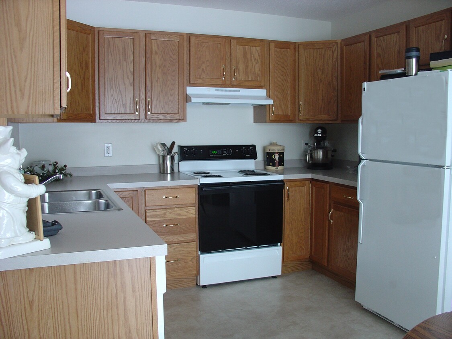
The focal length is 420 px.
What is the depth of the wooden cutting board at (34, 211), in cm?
138.9
